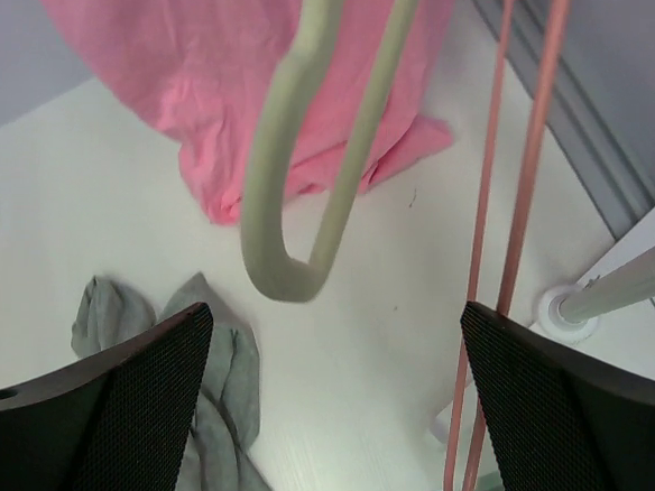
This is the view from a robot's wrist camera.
By my estimate, the point at x=324, y=196 is 0.544 m from the camera.
The point at x=470, y=137 lies at roughly 0.516 m from the camera.
Looking at the point at x=103, y=345 and the point at x=136, y=185, the camera sits closer to the point at x=103, y=345.
A string stretched from the point at x=324, y=196 to the point at x=581, y=229 would measure 0.291 m.
The distance from the camera to the point at x=67, y=153 exceeds that to the point at x=136, y=104 by 0.248 m.
The point at x=581, y=229 lies at roughly 0.459 m from the camera.
In the real scene, the point at x=470, y=137 and the point at x=103, y=345 are separated by 0.498 m, point to point.
The segment joining the point at x=67, y=153 and the point at x=136, y=104 has a length of 0.325 m.
